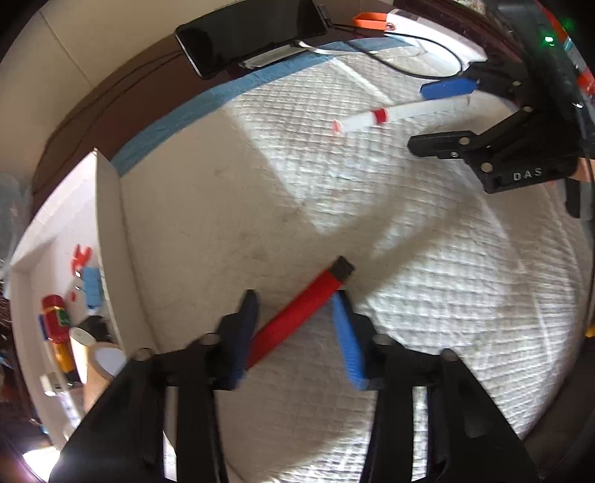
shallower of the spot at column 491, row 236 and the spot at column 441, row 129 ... The spot at column 491, row 236
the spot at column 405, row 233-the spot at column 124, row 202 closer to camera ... The spot at column 405, row 233
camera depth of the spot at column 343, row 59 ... 6.8 inches
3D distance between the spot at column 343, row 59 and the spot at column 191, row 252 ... 8.9 inches
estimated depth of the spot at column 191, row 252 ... 5.1 inches
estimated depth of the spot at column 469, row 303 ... 4.3 inches
